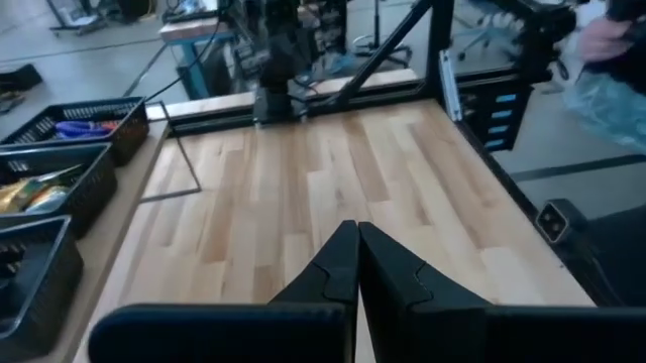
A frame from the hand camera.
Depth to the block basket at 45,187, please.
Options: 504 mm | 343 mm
343 mm
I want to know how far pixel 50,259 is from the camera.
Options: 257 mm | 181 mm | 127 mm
257 mm
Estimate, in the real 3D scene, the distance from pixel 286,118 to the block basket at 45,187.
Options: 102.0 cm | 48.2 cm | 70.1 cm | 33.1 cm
48.2 cm
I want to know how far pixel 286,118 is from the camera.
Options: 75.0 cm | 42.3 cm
75.0 cm
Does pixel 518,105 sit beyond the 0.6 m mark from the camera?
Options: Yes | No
Yes
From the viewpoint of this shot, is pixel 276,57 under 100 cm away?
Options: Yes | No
Yes
